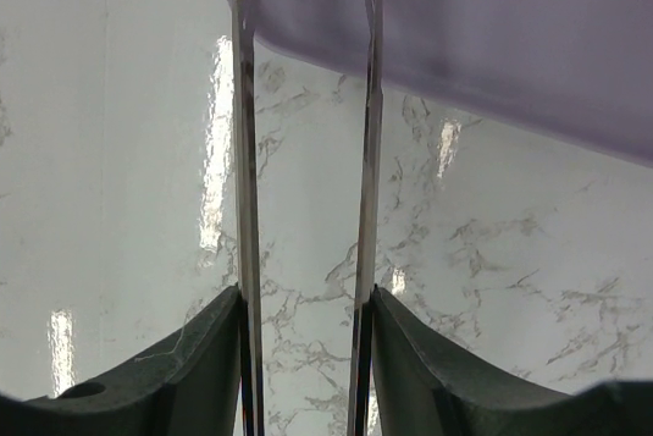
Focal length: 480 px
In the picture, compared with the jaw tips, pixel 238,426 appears lower.
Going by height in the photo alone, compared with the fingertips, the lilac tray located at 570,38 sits higher.
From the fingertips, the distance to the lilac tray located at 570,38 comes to 14.7 centimetres.
